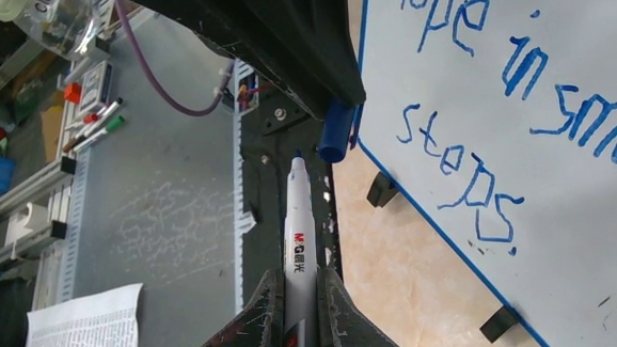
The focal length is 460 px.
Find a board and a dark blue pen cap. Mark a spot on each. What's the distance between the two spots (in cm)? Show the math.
Board: at (565, 115), depth ≈ 22.0 cm
Dark blue pen cap: at (338, 119), depth ≈ 18.4 cm
Offset in the image plane ≈ 11.1 cm
Depth offset = 22.0 - 18.4 = 3.6 cm
Straight-line distance = √(offset in the image plane² + depth offset²) = √(11.1² + 3.6²) = 11.7 cm
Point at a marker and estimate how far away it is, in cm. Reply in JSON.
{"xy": [300, 247], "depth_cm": 14.5}
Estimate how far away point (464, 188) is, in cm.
30.9
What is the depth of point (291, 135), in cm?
51.3
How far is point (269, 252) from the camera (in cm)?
48.1
